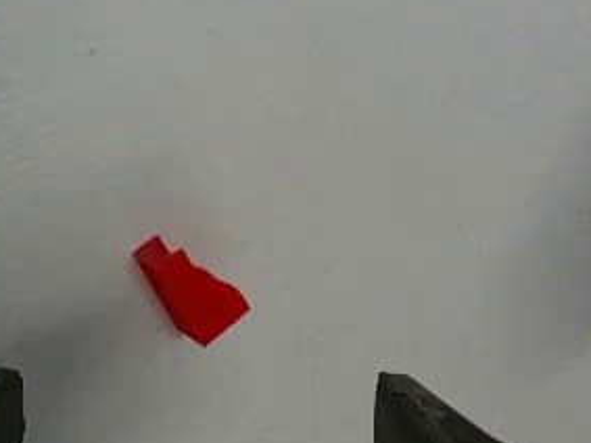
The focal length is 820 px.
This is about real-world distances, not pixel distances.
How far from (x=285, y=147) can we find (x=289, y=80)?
2.0cm

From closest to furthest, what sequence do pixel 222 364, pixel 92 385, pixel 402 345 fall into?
pixel 92 385, pixel 222 364, pixel 402 345

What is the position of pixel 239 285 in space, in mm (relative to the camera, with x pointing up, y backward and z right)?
(-21, -262, -18)

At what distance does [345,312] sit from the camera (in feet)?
0.967

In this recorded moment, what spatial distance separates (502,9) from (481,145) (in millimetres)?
48

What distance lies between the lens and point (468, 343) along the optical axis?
0.344 meters

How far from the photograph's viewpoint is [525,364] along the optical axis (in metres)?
0.373

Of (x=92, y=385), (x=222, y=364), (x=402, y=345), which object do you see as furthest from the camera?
(x=402, y=345)

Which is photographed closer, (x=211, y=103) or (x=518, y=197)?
(x=211, y=103)

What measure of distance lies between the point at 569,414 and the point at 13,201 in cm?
30.5

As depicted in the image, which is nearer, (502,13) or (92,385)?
(92,385)

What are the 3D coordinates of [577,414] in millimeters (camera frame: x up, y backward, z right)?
(-97, -413, 140)

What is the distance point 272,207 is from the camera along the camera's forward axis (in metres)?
0.262

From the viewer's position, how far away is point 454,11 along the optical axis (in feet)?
0.949

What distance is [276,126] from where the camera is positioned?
0.839 feet

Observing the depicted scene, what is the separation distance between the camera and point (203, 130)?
240 mm

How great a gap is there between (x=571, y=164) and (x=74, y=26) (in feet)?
0.735

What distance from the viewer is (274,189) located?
26.1 centimetres

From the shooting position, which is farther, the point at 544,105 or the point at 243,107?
the point at 544,105

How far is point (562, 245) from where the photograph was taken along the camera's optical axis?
0.365 m

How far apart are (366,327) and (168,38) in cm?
13.2

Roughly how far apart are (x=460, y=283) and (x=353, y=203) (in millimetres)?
71

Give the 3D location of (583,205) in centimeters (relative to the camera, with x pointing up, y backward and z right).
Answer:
(0.6, -36.7, 12.3)
